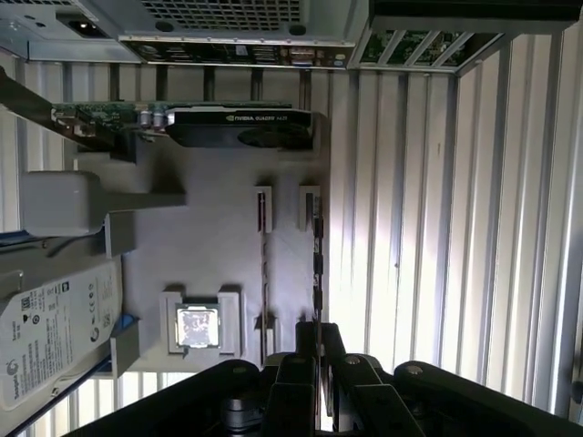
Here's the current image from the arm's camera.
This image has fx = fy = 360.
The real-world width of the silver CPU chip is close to 34 mm.
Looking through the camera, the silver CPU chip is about 287 mm away.
